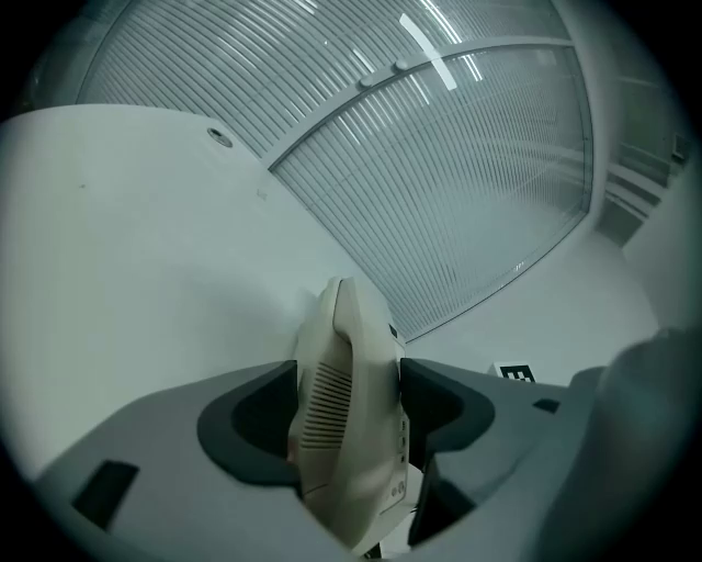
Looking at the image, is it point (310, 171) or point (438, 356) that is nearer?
point (310, 171)

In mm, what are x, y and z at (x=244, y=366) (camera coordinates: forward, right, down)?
(107, -84, 67)

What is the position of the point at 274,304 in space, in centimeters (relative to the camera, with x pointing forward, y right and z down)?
(17.5, -8.7, 2.7)

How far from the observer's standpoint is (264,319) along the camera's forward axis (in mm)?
152

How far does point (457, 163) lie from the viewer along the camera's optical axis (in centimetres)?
40.7

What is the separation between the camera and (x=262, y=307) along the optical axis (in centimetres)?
15.7

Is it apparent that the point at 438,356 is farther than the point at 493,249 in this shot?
Yes

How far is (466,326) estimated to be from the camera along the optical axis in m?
0.828

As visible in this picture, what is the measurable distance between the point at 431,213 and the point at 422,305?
469 millimetres

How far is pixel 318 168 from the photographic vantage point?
0.402 m

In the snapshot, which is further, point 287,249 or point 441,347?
point 441,347

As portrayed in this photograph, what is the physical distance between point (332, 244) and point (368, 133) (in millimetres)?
329

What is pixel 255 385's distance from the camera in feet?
0.170

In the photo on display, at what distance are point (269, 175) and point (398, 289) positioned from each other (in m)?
0.630

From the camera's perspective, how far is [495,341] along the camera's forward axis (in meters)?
0.702

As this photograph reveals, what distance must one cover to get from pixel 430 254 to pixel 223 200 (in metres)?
0.652

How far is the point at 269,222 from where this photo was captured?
257 mm

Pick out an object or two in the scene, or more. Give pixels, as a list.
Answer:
- handset [336, 395]
